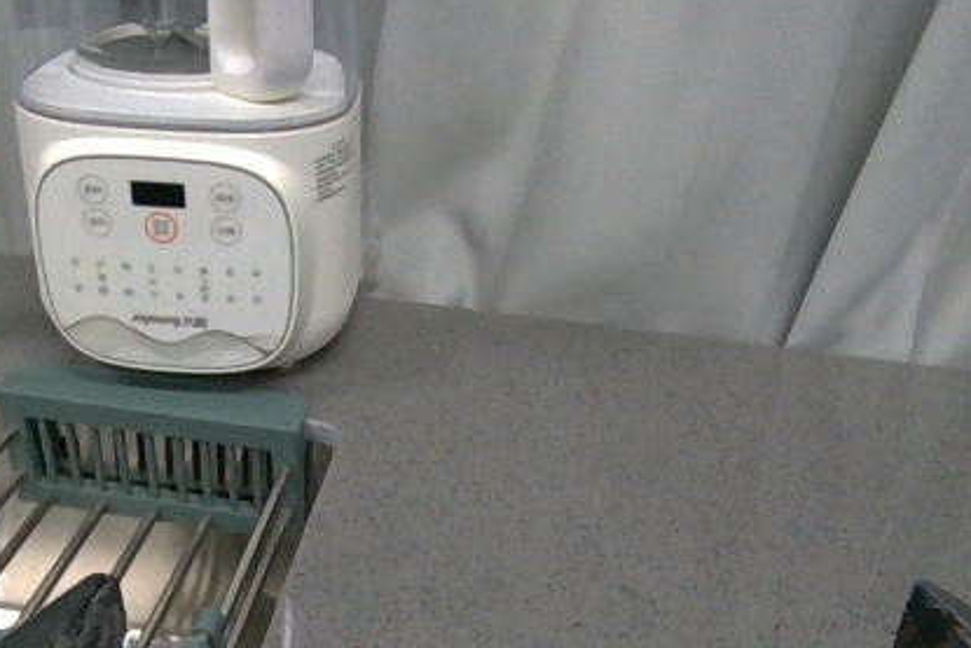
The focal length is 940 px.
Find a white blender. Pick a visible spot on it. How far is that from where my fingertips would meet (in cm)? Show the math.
Where the fingertips would meet: at (510, 606), depth ≈ 10.2 cm
White blender: at (190, 141), depth ≈ 50.1 cm
Forward = object depth − fingertip depth = 50.1 − 10.2 = 39.9 cm
Right of the fingertips ≈ -13.1 cm
Down from the fingertips ≈ -17.7 cm
Straight-line distance = √(forward² + right² + down²) = √(39.9² + (-13.1)² + (-17.7)²) = 45.6 cm
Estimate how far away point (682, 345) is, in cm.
68.7
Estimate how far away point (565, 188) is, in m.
0.658
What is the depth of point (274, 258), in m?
0.530
